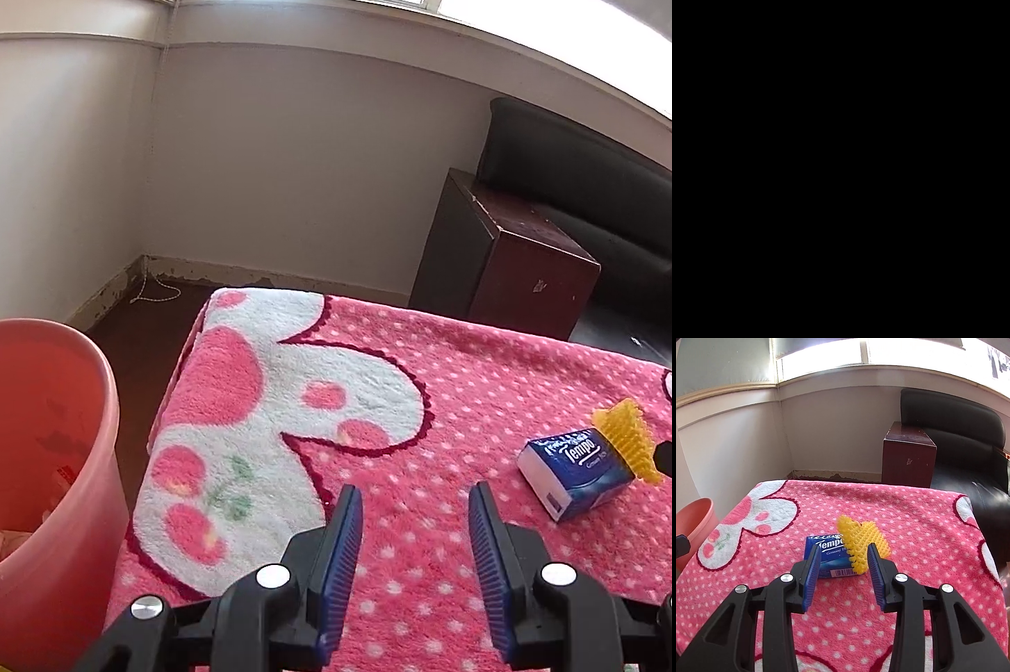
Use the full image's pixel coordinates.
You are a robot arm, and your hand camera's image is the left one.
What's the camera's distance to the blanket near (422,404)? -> About 0.307 meters.
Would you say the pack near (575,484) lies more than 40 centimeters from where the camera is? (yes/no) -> No.
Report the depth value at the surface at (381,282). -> About 1.449 meters.
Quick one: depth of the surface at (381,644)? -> About 0.153 meters.
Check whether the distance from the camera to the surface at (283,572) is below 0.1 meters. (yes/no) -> Yes.
